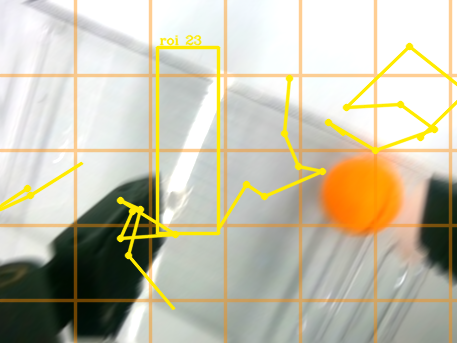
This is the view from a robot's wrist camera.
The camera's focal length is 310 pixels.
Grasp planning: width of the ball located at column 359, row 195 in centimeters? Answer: 3.9
